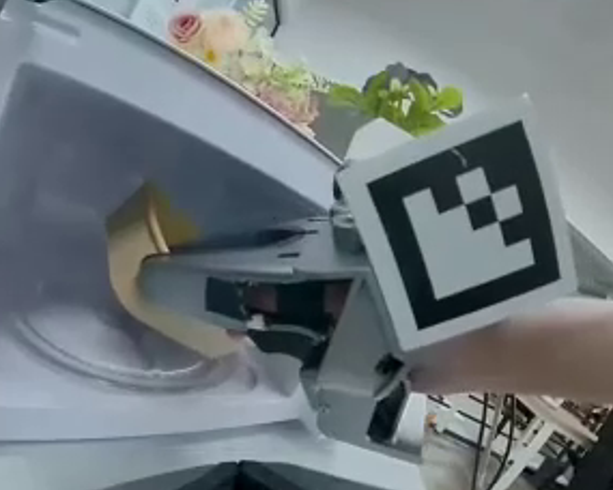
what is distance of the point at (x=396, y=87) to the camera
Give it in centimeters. about 30.9 cm
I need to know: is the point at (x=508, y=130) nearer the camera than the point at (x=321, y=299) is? yes
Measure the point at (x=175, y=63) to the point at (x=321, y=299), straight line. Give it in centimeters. about 12.6 cm
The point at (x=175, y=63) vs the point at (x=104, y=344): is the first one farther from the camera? no
